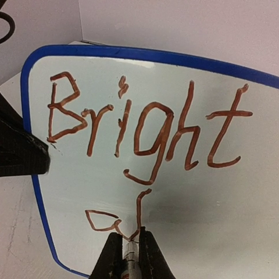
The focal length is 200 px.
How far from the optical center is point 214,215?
0.372 ft

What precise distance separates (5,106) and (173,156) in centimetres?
11.2

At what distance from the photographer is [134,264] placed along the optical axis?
0.075 m

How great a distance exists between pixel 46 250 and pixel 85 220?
13.5cm

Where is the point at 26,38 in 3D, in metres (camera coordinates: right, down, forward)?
(-0.316, -0.287, 0.454)

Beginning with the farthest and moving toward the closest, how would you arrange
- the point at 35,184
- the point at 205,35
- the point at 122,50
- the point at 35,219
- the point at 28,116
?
1. the point at 205,35
2. the point at 35,219
3. the point at 35,184
4. the point at 28,116
5. the point at 122,50

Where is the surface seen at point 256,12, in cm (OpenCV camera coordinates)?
(25.5, -27.2, 32.2)

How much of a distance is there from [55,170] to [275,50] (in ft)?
1.586

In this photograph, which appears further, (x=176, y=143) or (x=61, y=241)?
(x=61, y=241)

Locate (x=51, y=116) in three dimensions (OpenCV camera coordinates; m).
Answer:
(-0.050, -0.014, 0.107)

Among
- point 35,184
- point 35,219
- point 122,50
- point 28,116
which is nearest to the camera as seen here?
point 122,50

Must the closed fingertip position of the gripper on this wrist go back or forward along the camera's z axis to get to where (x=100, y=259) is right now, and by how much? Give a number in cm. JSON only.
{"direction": "back", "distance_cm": 2.5}

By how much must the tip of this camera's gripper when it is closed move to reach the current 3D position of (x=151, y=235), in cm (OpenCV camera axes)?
(0.8, -0.6, -0.6)

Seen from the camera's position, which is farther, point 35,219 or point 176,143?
point 35,219

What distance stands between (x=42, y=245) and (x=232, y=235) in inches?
8.69

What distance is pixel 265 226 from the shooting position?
11.1cm

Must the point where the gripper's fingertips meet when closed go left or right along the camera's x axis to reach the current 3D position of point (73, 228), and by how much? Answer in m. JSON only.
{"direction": "left", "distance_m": 0.049}

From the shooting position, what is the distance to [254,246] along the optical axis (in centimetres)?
11.9

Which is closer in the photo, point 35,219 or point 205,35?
point 35,219

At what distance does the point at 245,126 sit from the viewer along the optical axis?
0.091 metres

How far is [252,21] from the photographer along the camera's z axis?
1.121 ft

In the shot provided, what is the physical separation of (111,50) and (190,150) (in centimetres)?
6.3

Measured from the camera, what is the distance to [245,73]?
0.081 meters

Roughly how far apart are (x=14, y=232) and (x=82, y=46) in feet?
0.839

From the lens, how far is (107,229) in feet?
0.435

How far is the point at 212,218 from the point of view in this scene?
0.376 feet

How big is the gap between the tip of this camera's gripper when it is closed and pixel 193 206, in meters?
0.042
